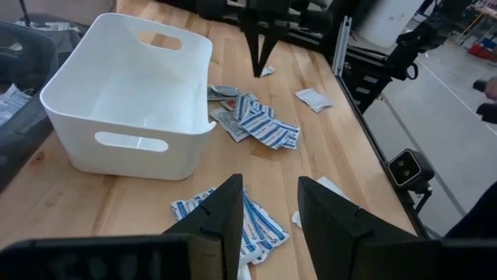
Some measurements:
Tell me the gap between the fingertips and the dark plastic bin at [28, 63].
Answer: approx. 11.6 in
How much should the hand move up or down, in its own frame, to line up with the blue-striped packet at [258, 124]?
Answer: down by 1.8 in
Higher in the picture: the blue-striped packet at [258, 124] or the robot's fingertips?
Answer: the blue-striped packet at [258, 124]
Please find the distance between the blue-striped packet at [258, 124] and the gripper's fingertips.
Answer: approx. 10.2 in
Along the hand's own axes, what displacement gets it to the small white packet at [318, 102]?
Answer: right by 4.7 in, then down by 1.5 in, then forward by 15.2 in
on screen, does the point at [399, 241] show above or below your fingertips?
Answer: below
